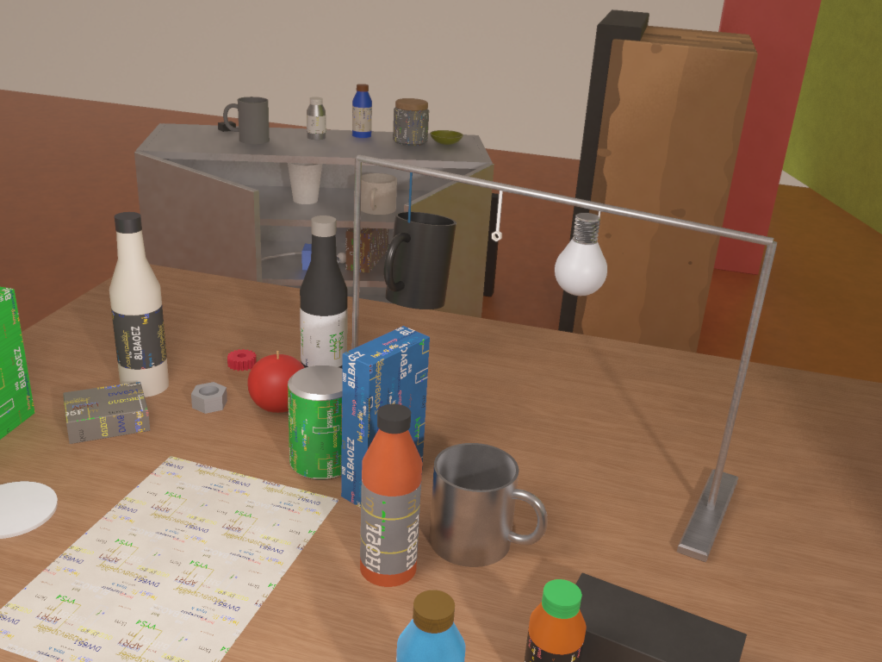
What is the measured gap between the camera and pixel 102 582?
2.691 feet

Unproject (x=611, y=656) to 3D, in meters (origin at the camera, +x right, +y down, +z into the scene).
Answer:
(0.143, 0.272, 0.737)

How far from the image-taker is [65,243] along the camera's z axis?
3.50 m

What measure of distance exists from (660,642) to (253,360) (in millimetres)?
678

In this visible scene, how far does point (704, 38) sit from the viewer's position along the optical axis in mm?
2727

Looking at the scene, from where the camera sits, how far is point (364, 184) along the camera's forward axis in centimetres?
209.9

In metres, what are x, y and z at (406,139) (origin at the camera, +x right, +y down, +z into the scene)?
(-0.082, -0.460, 2.115)

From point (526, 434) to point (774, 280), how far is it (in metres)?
2.80

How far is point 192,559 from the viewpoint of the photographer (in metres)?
0.85

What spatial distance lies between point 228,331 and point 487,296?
2.02 meters

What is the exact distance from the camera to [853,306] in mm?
3380

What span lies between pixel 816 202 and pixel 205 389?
4.25 m

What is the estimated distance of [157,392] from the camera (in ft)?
3.70

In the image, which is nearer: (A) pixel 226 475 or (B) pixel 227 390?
(A) pixel 226 475

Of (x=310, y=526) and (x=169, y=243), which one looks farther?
(x=169, y=243)

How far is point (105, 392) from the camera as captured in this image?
1.07m

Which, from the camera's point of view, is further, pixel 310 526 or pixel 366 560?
pixel 310 526

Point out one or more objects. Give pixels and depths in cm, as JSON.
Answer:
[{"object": "bulb", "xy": [582, 259], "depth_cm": 89.3}, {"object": "bottle", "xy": [556, 625], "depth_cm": 68.6}]
